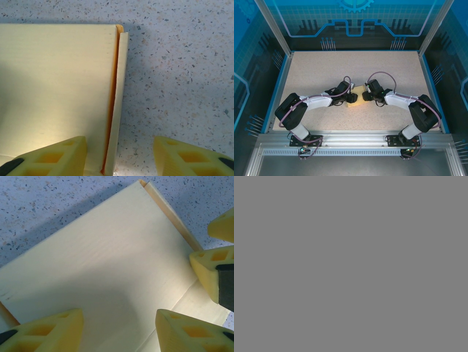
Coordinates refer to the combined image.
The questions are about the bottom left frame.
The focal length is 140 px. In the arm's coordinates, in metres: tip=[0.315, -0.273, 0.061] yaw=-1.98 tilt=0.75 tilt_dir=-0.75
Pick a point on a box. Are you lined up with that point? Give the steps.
Box: pixel (109, 260)
Going straight down, the gripper lands at: (115, 314)
Offset right in the image ≈ -0.006 m
Offset up in the image ≈ 0.039 m
Image right, in the arm's axes = (cos(yaw), sin(yaw)) = (cos(-1.98), sin(-1.98)) = (-0.398, -0.917)
Image up, in the arm's axes = (-sin(yaw), cos(yaw)) = (0.917, -0.398)
Move = offset right × image right + offset up × image up = -0.006 × (-0.398, -0.917) + 0.039 × (0.917, -0.398) = (0.038, -0.010) m
New position = tip + move = (0.315, -0.273) + (0.038, -0.010) = (0.353, -0.283) m
Distance to move = √(0.038² + (-0.010)²) = 0.039 m
Lined up (within 0.02 m)? 0.039 ≥ 0.02, so no
